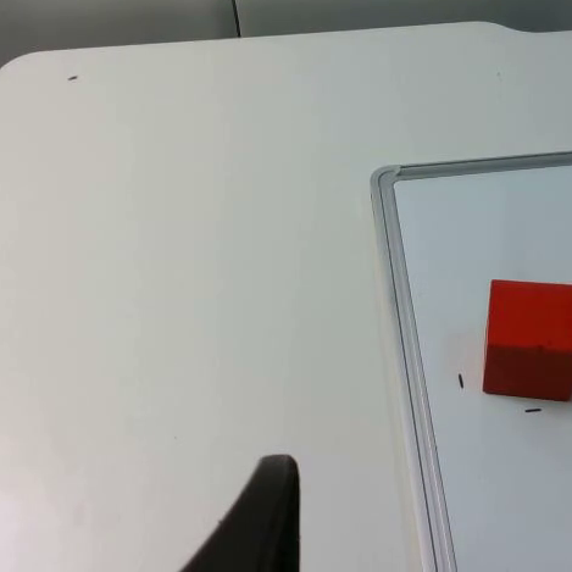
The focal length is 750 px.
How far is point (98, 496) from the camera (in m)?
0.42
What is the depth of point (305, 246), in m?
0.55
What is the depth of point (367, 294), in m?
0.51
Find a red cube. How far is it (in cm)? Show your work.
Position in the image: (534, 325)
Endpoints: (530, 397), (538, 282)
Span in pixels = √((538 - 530)² + (397 - 282)²) = 115 px
True span ≈ 6.7 cm
Depth = focal length × true span / span in pixels = 750 × 6.7 / 115 = 43.7 cm
